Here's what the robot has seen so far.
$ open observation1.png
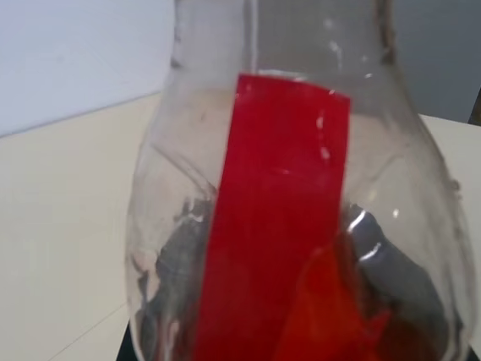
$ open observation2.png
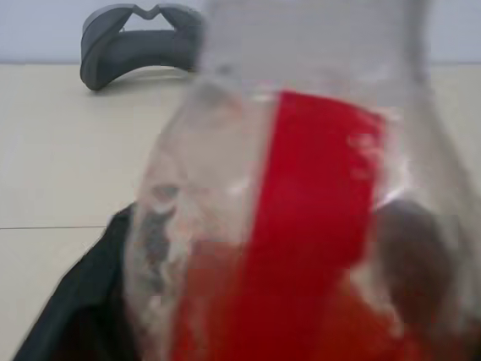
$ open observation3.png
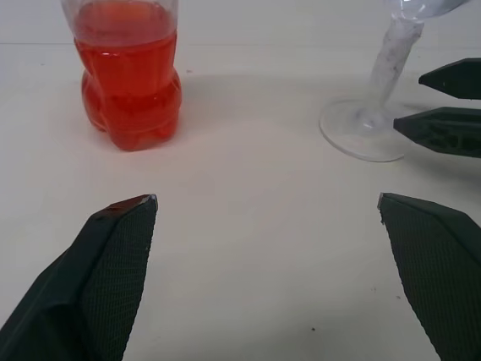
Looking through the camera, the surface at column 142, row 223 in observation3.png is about 9.1 centimeters away.
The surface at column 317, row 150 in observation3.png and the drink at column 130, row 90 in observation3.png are 12.6 centimeters apart.
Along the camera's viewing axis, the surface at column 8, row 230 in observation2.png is 20.8 centimeters out.
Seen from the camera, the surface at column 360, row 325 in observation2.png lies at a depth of 5.9 centimeters.
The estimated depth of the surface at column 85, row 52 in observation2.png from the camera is 38.5 centimeters.
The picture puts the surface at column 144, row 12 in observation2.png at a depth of 38.5 centimeters.
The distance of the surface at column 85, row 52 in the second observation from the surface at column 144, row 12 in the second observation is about 8.5 centimeters.
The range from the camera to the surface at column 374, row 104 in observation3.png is 24.6 centimeters.
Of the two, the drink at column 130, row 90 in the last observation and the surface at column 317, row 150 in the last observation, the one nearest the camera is the drink at column 130, row 90 in the last observation.
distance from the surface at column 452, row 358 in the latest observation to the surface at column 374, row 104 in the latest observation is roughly 20.8 centimeters
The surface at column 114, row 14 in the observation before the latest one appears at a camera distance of 36.8 centimeters.
